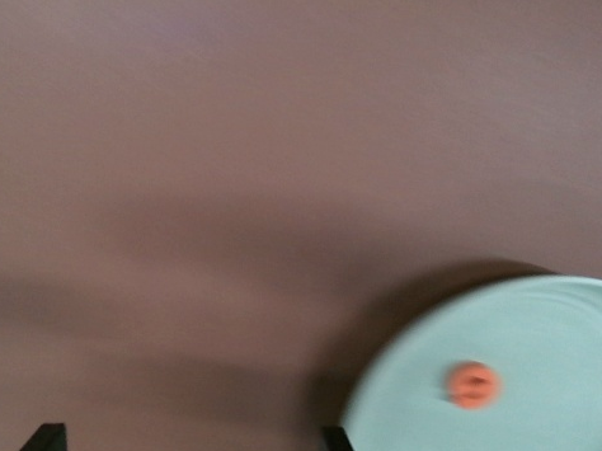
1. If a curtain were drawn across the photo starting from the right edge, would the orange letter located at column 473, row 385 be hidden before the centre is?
yes
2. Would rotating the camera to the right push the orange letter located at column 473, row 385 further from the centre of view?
no
